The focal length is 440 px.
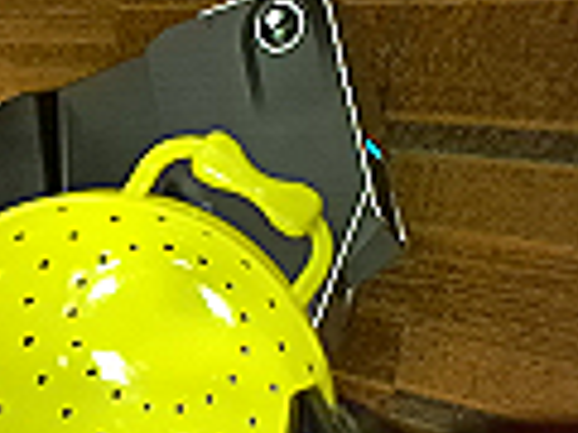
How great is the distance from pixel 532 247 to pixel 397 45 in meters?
0.37

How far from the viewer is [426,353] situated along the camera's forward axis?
71.6cm

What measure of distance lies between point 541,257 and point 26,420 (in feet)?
2.32

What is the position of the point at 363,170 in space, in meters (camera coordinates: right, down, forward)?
(0.072, -0.045, 0.433)

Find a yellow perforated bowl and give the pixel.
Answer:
[118,329]

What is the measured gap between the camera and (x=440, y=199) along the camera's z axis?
2.296 ft

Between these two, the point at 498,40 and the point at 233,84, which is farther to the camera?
the point at 498,40

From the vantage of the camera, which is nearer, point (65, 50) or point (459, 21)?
point (459, 21)

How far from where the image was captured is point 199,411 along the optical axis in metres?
0.14

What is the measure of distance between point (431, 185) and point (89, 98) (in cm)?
52.8

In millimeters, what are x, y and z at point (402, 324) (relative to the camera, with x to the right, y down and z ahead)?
(182, 176, 722)

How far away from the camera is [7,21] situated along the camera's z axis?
3.008 ft

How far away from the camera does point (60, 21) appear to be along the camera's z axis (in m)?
0.88

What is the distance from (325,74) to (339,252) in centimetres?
18.3

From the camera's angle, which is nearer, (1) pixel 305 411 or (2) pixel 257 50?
(1) pixel 305 411

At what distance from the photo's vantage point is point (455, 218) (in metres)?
0.70

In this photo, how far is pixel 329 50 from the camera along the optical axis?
0.45 meters

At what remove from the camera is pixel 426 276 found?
710 millimetres
